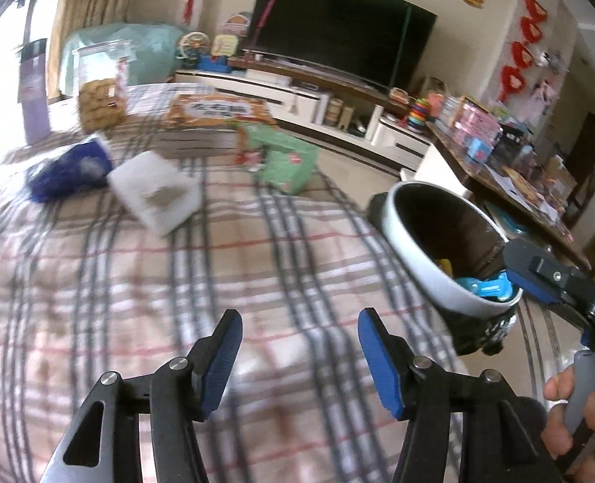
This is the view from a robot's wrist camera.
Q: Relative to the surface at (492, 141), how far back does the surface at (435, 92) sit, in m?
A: 0.515m
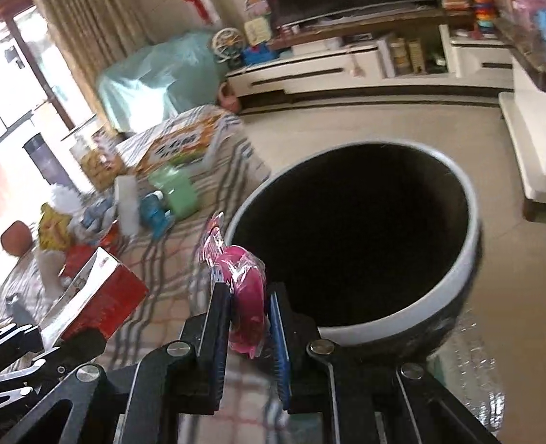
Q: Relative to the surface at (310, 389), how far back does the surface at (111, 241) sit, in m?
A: 0.265m
